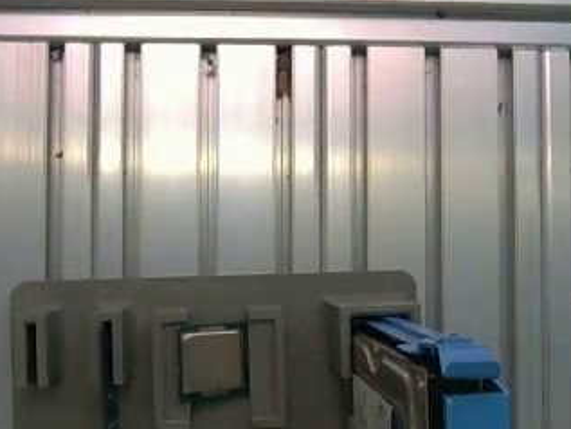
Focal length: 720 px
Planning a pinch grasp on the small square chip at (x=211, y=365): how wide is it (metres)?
0.031 metres
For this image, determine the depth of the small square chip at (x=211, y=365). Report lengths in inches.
14.0 inches
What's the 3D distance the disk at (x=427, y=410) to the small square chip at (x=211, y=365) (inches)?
6.1 inches
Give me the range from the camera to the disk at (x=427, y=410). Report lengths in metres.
0.219 metres
